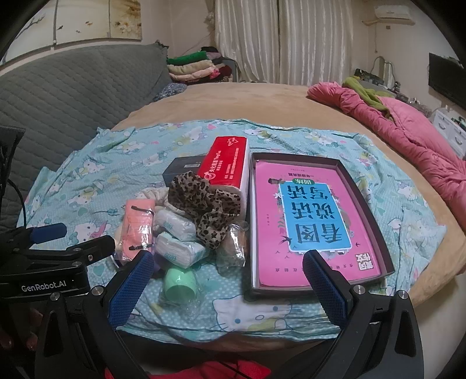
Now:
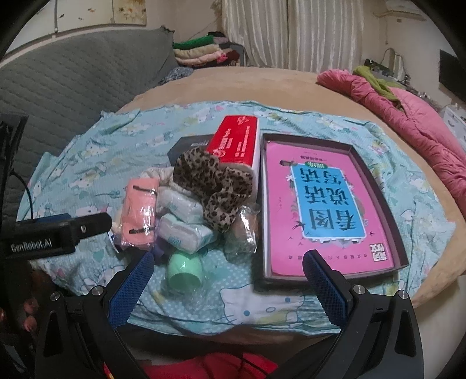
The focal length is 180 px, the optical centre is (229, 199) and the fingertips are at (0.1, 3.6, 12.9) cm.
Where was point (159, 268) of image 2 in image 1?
[157, 281]
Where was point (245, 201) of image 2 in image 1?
[234, 220]
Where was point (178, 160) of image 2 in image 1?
[172, 183]
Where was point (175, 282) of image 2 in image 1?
[171, 294]
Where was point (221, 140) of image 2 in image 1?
[212, 162]
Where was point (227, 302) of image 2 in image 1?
[219, 312]
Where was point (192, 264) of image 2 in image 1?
[187, 277]
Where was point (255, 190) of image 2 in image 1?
[244, 209]
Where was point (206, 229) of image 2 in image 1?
[198, 245]
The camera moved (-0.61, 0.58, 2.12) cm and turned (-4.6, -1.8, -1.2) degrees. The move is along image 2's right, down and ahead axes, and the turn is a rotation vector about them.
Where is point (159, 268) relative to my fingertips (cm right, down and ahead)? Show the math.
Match in image 1: (157, 281)
Lens distortion: too large to triangulate
Depth by eye ≈ 21.2 cm
Right of the camera ≈ -9.2 cm
Down from the camera ≈ 9.0 cm
Offset = (right, down, depth) - fingertips = (-9.2, 9.0, 21.2) - (0.1, 3.6, 12.9) = (-9.3, 5.4, 8.3) cm
Would the fingertips close on that exact spot? no
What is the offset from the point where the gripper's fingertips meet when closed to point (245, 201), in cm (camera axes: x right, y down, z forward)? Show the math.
Match in image 1: (234, 220)
Lens distortion: small
Corrected for the turn = (234, 220) rotated by (4.6, 1.8, 1.2) degrees = (239, 206)
Shift in x = 239 - 245 = -6 px, too small to triangulate
Depth by eye ≈ 24.4 cm
Right of the camera = (x - centre x) × depth / focal length = (245 - 229) × 24.4 / 180 = 2.2 cm
Down from the camera = (y - centre y) × depth / focal length = (201 - 199) × 24.4 / 180 = 0.3 cm
Offset = (right, down, depth) - fingertips = (2.2, 0.3, 24.4) - (0.1, 3.6, 12.9) = (2.1, -3.3, 11.5) cm
Would the fingertips close on that exact spot? no
